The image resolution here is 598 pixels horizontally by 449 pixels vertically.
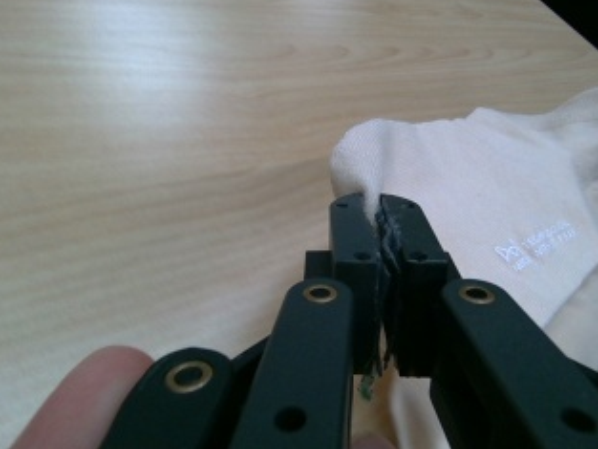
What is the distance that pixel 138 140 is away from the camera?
7.46 inches

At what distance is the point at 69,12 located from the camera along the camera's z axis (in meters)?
0.23

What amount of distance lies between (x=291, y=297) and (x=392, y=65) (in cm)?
26.6

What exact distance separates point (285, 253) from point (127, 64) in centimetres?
13.0

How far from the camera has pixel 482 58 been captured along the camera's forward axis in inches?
13.99

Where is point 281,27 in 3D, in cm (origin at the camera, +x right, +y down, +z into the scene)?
(-1.1, -13.4, 28.2)

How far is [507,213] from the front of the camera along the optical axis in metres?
0.16

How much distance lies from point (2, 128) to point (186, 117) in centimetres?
7.2

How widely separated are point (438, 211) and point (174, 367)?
0.363 feet

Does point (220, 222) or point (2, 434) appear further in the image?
point (220, 222)

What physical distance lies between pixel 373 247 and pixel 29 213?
0.13m

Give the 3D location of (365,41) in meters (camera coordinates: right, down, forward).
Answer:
(0.051, -0.138, 0.308)

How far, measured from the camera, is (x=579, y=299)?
0.669 feet

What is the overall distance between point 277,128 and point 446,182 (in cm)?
9.9

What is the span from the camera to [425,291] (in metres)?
0.08

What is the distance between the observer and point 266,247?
0.17 metres

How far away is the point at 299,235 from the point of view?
0.18 metres

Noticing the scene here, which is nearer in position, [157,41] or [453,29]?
[157,41]

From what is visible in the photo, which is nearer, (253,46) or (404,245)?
(404,245)

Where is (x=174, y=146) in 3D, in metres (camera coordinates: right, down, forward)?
(-0.056, -0.036, 0.193)

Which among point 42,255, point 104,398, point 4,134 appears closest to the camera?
point 104,398

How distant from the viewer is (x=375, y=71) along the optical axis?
285 mm

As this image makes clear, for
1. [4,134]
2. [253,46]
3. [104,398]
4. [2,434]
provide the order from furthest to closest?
1. [253,46]
2. [4,134]
3. [2,434]
4. [104,398]
